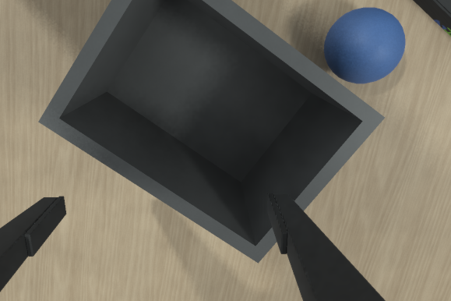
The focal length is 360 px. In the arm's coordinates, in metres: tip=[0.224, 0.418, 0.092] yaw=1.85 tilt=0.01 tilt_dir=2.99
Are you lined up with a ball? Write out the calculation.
Ball: pixel (364, 45)
Spot straight below the gripper: (165, 202)
Gap right in the picture ≈ 0.096 m
Gap up in the picture ≈ 0.064 m
Picture right, in the arm's axes = (cos(yaw), sin(yaw)) = (cos(1.85), sin(1.85)) = (-0.276, 0.961)
Picture up, in the arm's axes = (-sin(yaw), cos(yaw)) = (-0.961, -0.276)
Move = gap right * picture right + gap up * picture up = 0.096 * (-0.276, 0.961) + 0.064 * (-0.961, -0.276) = (-0.088, 0.075) m
Goal = tip + move = (0.224, 0.418) + (-0.088, 0.075) = (0.136, 0.493) m
Distance to move = sqrt((-0.088)^2 + 0.075^2) = 0.116 m
Lined up (within 0.02 m)? 0.116 >= 0.02, so no
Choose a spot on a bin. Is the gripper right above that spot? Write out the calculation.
Bin: pixel (205, 104)
Spot straight below the gripper: (165, 202)
Gap right in the picture ≈ 0.018 m
Gap up in the picture ≈ 0.029 m
Picture right, in the arm's axes = (cos(yaw), sin(yaw)) = (cos(1.85), sin(1.85)) = (-0.276, 0.961)
Picture up, in the arm's axes = (-sin(yaw), cos(yaw)) = (-0.961, -0.276)
Move = gap right * picture right + gap up * picture up = 0.018 * (-0.276, 0.961) + 0.029 * (-0.961, -0.276) = (-0.033, 0.009) m
Goal = tip + move = (0.224, 0.418) + (-0.033, 0.009) = (0.191, 0.427) m
Distance to move = sqrt((-0.033)^2 + 0.009^2) = 0.034 m
Lined up (within 0.02 m)? 0.034 >= 0.02, so no
